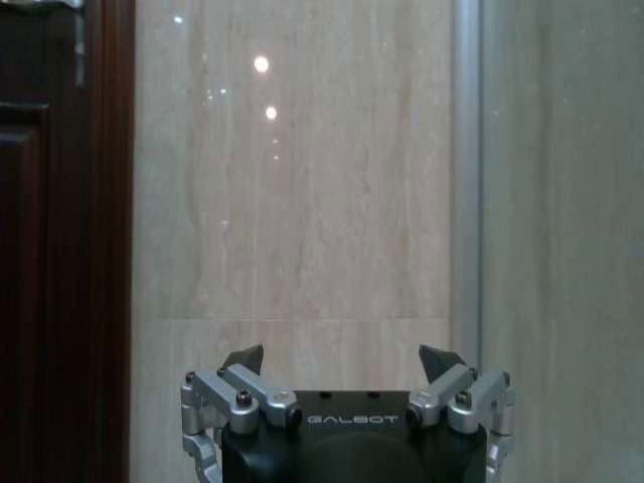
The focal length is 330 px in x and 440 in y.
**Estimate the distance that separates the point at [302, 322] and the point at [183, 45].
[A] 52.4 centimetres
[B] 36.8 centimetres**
[B]

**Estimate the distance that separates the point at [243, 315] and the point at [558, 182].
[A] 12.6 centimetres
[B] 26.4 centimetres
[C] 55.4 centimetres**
[C]

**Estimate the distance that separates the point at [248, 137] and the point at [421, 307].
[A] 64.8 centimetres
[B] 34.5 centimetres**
[B]

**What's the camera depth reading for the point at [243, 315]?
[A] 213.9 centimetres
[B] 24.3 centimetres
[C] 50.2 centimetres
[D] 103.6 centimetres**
[C]

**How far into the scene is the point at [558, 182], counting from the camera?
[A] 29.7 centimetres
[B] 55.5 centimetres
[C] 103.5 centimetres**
[B]

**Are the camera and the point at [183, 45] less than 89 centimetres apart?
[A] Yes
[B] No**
[A]

